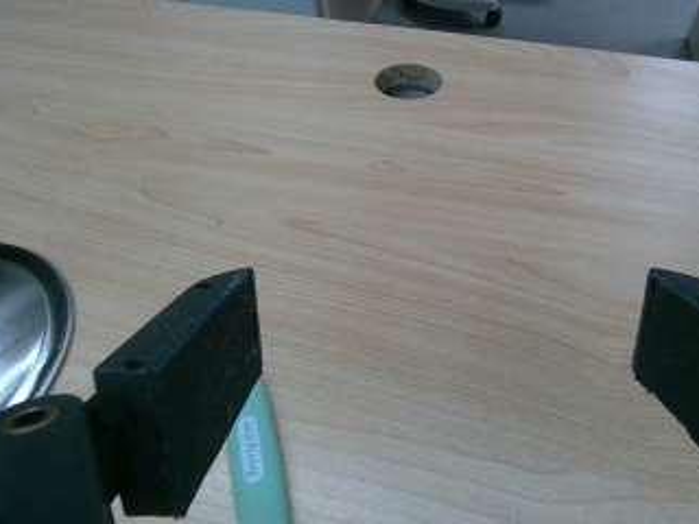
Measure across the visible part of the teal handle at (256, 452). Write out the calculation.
True size ~ 1.7 cm
Edge pixels: (230, 457), (280, 449)
Size in pixels = sqrt((280 - 230)**2 + (457 - 449)**2) = 51 px
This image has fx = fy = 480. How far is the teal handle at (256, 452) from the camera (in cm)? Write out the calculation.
Distance from the camera = focal length * true size / size in pixels = 480 * 1.7 / 51 = 16.0 cm
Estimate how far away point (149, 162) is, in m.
0.284
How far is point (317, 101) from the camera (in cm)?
32.8
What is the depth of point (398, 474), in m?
0.172
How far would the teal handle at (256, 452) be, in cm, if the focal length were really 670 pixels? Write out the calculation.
Distance from the camera = focal length * true size / size in pixels = 670 * 1.7 / 51 = 22.3 cm
